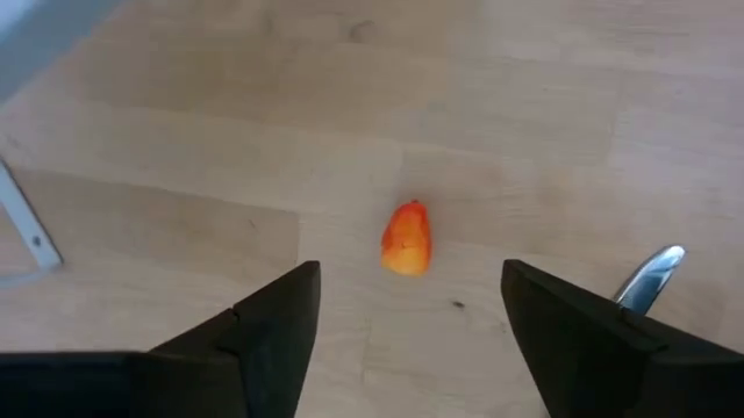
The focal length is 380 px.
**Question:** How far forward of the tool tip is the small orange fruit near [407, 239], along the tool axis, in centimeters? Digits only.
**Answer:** 6.5

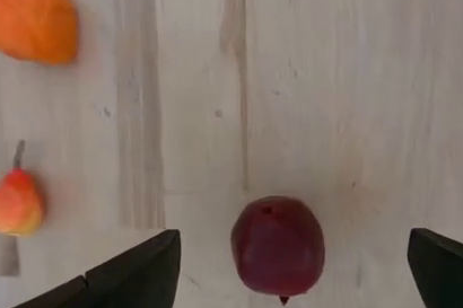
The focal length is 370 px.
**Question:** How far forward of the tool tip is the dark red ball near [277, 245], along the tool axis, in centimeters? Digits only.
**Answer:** 4.4

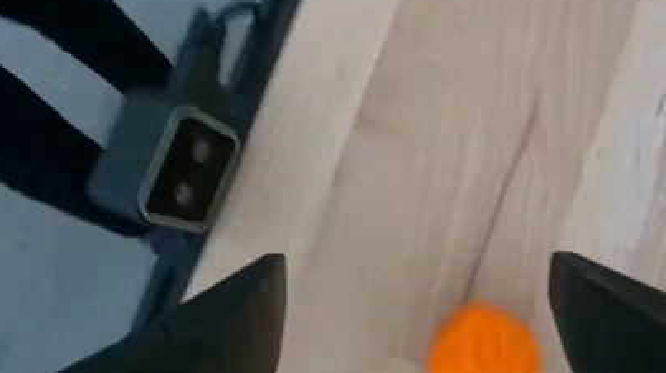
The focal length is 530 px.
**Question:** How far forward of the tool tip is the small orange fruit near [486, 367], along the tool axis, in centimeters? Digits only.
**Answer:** 4.4

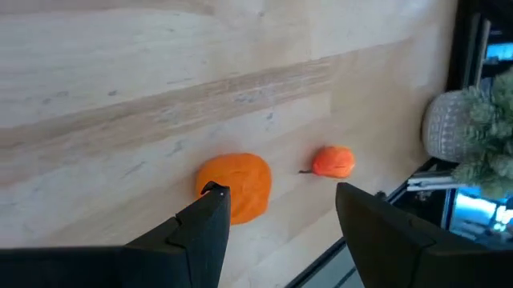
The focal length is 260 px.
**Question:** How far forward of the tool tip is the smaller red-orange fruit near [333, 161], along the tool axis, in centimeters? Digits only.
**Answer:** 8.9

